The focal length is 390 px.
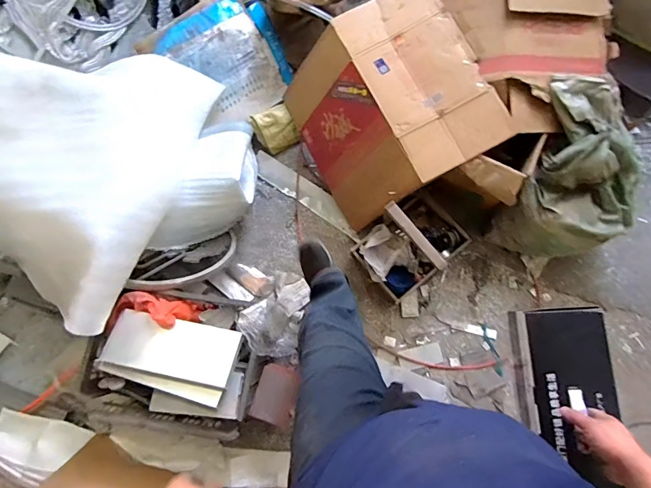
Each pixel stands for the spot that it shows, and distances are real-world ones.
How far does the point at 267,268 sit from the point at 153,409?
58.7 cm

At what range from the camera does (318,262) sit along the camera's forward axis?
1257 millimetres

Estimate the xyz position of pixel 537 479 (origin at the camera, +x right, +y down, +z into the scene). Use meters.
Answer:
(0.167, 0.185, 0.298)

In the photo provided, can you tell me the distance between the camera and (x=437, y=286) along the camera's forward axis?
1.439 m

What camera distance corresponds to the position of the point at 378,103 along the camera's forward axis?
3.979 feet

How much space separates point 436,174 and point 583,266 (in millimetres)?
730

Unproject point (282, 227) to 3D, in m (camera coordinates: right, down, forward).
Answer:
(-0.162, -0.067, 1.523)

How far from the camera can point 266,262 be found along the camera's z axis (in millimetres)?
1494

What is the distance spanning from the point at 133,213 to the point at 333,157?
685 millimetres

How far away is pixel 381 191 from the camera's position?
131.4cm

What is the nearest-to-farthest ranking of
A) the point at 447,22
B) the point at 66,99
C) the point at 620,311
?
the point at 66,99 → the point at 447,22 → the point at 620,311

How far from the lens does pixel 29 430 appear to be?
4.235 feet

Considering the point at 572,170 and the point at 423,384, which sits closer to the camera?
the point at 572,170

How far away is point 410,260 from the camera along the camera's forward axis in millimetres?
1356

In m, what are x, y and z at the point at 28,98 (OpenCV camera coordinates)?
(-0.790, -0.391, 1.081)

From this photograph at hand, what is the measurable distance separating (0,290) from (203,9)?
4.216ft

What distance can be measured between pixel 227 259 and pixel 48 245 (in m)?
0.514

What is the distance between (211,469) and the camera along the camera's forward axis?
1.300m

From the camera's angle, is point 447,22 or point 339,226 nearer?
point 447,22

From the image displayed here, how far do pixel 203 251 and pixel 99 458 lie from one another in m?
0.730

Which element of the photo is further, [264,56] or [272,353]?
[264,56]

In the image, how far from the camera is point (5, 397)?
4.472 ft

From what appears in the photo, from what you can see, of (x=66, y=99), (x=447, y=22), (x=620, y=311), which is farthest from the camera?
(x=620, y=311)
